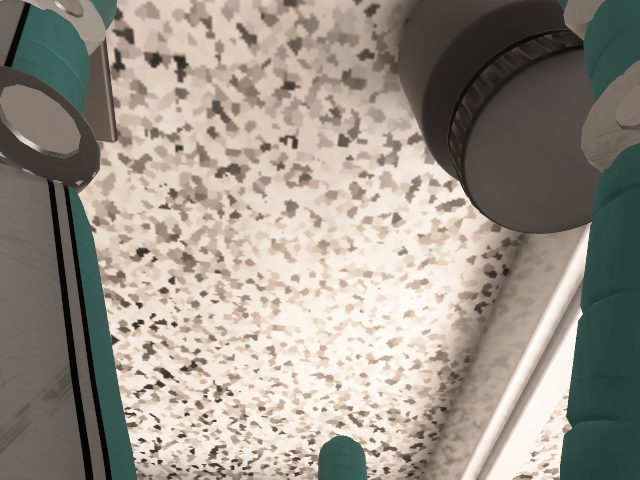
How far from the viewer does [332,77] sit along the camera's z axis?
0.192 metres

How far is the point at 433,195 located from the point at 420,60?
84mm

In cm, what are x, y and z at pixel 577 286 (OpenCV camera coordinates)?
(10.3, 1.9, 19.7)

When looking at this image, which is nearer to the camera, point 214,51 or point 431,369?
point 214,51

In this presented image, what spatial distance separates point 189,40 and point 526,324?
18.3 centimetres

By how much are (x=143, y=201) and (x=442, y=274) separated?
146 mm

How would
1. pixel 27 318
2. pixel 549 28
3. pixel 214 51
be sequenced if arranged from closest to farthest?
pixel 27 318 → pixel 549 28 → pixel 214 51

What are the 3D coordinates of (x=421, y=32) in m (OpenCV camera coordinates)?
(0.032, -0.065, 0.155)

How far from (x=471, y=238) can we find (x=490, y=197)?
11.9 cm

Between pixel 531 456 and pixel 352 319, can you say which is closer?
pixel 352 319

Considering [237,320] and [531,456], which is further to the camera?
[531,456]

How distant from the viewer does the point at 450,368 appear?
28.3 cm

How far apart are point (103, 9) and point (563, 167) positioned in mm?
103

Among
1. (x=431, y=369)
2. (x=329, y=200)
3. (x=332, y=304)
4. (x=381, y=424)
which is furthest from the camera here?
(x=381, y=424)

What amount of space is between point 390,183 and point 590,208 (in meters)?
0.105

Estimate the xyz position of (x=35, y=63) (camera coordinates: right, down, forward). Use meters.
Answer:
(-0.039, -0.024, 0.067)

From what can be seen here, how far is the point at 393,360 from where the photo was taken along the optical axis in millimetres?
280

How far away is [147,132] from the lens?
20.5 centimetres

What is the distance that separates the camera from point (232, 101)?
197 mm

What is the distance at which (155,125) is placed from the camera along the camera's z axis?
203 mm

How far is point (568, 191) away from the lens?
0.117 metres

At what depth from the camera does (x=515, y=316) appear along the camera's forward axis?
0.231 m

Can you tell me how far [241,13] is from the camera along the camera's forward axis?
0.588ft
